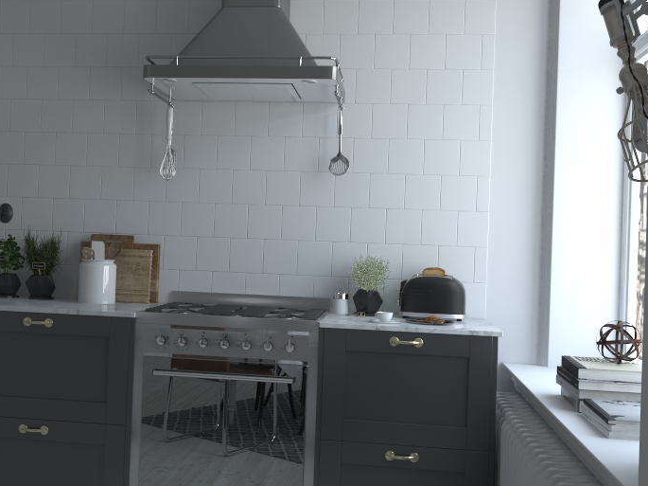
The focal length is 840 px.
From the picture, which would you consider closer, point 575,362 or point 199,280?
point 575,362

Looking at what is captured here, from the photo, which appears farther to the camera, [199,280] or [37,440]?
[199,280]

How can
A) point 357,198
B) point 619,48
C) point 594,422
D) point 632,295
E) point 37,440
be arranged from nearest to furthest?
1. point 619,48
2. point 594,422
3. point 37,440
4. point 632,295
5. point 357,198

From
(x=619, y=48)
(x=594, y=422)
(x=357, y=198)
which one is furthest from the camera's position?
(x=357, y=198)

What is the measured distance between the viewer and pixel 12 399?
3531mm

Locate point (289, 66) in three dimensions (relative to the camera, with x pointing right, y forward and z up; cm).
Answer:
(-14, 350, 74)

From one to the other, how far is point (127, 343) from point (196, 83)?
1162mm

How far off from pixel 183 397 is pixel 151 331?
1.00 ft

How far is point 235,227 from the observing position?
409 cm

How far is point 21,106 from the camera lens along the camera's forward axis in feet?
13.7

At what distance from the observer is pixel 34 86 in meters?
4.17

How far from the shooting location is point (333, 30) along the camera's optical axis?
160 inches

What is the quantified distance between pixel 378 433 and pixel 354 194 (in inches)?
46.6

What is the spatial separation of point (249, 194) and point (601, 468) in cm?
227

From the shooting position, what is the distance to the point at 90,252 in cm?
387

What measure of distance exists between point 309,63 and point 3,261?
5.83 ft

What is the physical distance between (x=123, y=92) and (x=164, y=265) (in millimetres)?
891

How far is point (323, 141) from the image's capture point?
405cm

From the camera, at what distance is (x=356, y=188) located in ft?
13.3

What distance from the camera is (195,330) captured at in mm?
3481

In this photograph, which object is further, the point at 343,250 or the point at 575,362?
the point at 343,250

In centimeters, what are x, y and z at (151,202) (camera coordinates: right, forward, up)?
(-85, 412, 20)

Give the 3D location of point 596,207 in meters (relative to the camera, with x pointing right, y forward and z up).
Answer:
(1.22, 3.87, 0.16)
